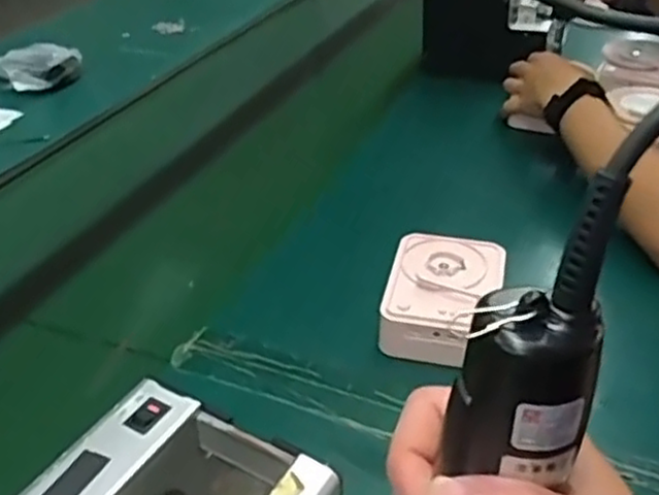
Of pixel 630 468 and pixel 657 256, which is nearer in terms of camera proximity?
pixel 630 468

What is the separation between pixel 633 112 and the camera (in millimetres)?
859

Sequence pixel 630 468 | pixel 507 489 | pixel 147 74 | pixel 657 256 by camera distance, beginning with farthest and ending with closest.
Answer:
pixel 147 74, pixel 657 256, pixel 630 468, pixel 507 489

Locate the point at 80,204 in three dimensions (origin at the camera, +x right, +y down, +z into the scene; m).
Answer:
(-0.412, -0.071, 1.246)

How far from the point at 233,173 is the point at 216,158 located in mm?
40

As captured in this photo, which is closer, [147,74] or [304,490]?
[304,490]

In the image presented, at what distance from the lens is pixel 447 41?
109.5 centimetres

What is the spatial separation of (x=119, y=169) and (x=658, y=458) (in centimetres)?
102.0

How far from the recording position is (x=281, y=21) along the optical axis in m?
1.734

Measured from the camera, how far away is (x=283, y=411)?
1.923 ft

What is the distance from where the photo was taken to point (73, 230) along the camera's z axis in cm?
123.3

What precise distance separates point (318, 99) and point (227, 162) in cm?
20.3

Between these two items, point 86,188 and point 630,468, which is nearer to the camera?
point 630,468

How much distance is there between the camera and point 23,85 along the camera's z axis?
3.759ft

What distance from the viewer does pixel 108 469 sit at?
36.2cm

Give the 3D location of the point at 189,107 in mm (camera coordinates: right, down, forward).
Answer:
(-267, -267, 1422)

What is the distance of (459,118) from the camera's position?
1.055 m

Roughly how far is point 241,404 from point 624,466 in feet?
0.938

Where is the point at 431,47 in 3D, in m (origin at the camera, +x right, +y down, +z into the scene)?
(0.153, -0.299, 1.109)

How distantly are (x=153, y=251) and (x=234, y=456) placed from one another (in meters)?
0.931

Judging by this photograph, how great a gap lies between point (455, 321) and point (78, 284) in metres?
0.811

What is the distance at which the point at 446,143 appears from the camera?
1081mm

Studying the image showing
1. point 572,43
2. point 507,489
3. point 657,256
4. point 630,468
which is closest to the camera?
point 507,489
